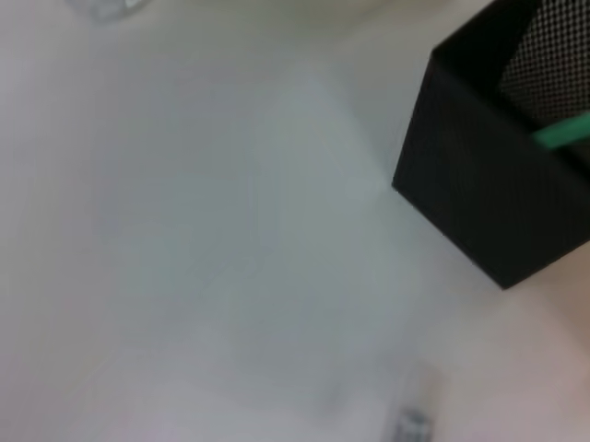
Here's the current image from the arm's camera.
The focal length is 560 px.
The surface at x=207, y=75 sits 29.2 centimeters from the camera.
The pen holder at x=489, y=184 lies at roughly 19.3 centimeters from the camera.
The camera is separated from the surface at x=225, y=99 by 28.7 centimeters.
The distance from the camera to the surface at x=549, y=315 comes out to 24.6 centimeters.
